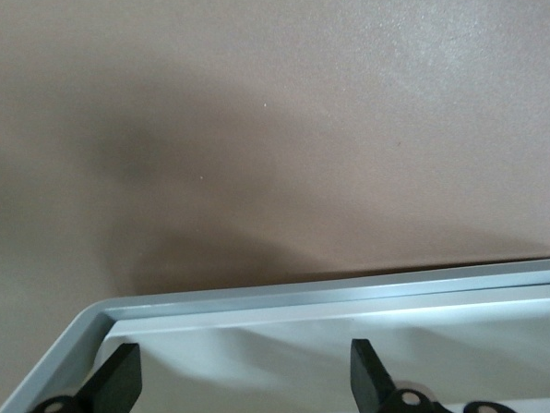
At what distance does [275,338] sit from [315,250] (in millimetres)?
53

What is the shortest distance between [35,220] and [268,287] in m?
0.139

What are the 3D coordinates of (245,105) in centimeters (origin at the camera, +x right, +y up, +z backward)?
(-1.5, 4.9, -17.6)

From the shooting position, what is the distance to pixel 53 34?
0.550 feet

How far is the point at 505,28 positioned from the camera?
0.160 m

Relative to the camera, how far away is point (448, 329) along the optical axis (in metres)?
0.179

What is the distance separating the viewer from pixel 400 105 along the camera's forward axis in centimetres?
17.4

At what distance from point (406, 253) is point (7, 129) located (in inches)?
8.86

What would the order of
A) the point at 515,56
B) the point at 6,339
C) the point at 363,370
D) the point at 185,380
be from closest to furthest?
the point at 363,370 → the point at 515,56 → the point at 185,380 → the point at 6,339

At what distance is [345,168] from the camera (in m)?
0.186

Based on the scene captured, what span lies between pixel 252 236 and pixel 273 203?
2.3 cm

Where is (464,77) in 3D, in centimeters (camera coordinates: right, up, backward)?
(8.9, 6.0, -16.8)

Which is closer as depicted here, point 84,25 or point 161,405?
point 84,25

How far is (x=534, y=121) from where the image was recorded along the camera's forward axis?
0.572ft

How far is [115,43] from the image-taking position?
16.8 centimetres

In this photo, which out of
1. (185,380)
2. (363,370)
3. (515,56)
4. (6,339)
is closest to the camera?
(363,370)

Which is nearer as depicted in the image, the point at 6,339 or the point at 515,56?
the point at 515,56

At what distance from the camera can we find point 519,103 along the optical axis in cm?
17.1

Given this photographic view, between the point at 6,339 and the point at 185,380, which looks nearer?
the point at 185,380

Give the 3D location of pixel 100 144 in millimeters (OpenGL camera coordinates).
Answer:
(-92, 32, -186)

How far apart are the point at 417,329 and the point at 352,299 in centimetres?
3.5

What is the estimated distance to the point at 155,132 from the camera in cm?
18.3

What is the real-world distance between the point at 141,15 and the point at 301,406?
0.214 meters
